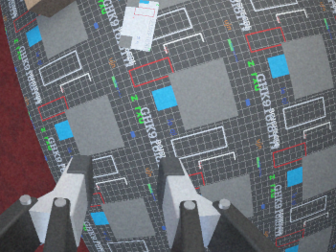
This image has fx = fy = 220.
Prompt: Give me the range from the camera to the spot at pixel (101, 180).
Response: 39.6 cm

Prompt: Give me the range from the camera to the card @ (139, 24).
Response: 32.9 cm

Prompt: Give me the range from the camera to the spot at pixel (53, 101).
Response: 37.1 cm

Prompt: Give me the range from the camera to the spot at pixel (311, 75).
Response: 32.2 cm

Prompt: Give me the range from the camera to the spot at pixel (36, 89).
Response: 36.8 cm

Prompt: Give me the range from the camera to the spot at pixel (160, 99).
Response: 35.4 cm

